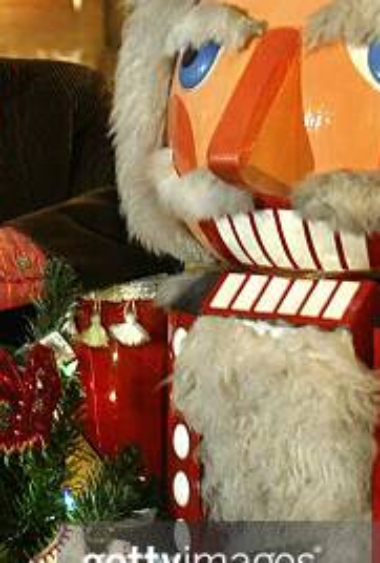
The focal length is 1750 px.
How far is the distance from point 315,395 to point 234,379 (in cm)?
7

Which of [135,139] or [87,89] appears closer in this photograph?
[135,139]

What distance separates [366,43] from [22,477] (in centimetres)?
49

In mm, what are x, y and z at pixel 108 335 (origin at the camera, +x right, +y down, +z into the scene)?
(-67, 44, 1436)

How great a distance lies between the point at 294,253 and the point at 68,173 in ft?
1.88

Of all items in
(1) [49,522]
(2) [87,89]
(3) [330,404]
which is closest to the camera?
(3) [330,404]

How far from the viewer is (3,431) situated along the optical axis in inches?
55.5

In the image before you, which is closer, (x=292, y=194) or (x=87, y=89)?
(x=292, y=194)

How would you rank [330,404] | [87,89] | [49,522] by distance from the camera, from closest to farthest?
1. [330,404]
2. [49,522]
3. [87,89]

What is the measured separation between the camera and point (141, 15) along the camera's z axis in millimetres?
1406

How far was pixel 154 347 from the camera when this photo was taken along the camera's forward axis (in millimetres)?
1437

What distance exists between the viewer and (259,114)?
1235 millimetres

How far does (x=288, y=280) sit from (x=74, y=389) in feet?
0.80

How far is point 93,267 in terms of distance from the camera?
1.58 meters

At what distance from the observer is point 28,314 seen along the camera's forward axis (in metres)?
1.70

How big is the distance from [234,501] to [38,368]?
232mm

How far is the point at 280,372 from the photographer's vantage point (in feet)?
4.07

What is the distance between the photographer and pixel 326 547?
1249mm

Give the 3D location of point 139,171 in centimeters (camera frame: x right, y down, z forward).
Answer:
(-4, -9, 140)

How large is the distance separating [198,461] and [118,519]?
0.11 m

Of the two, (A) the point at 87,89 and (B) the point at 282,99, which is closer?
(B) the point at 282,99

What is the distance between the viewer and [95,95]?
6.07 feet

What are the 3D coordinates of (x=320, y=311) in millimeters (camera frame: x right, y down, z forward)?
(93, 22, 1251)
